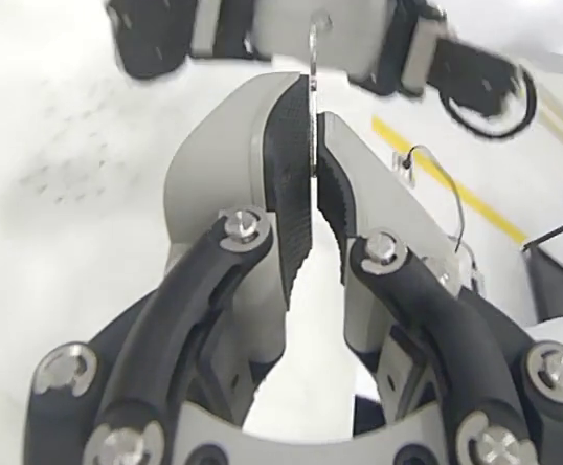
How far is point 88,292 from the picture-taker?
11.89 inches

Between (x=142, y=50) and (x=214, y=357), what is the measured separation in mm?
146

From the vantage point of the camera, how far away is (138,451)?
2.63 inches

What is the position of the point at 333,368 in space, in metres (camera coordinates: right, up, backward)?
(0.040, -0.101, -0.408)

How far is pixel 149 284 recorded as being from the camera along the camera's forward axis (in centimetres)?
32.8

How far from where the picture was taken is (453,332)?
0.079 m

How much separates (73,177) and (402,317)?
0.918 feet

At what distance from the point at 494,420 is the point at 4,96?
12.94 inches

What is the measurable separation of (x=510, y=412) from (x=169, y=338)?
0.047 m

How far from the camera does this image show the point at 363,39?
205 mm

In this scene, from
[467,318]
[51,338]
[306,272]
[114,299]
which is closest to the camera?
[467,318]

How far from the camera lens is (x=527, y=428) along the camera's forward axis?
7.5 cm

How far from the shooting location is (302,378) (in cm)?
38.5

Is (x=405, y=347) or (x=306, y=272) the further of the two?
(x=306, y=272)

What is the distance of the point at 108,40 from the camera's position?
37.6 centimetres

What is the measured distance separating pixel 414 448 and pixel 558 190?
342.6cm

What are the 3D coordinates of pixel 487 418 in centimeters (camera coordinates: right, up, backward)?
(2.7, -2.4, -6.8)

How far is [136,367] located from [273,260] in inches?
1.02

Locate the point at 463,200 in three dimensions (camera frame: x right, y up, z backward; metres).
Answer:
(0.789, 0.131, -2.149)

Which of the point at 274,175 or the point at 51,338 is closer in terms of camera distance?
the point at 274,175

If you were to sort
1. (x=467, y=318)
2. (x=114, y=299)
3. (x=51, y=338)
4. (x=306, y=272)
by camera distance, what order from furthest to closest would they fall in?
(x=306, y=272), (x=114, y=299), (x=51, y=338), (x=467, y=318)

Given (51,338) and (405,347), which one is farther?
(51,338)

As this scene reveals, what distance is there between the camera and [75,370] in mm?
83
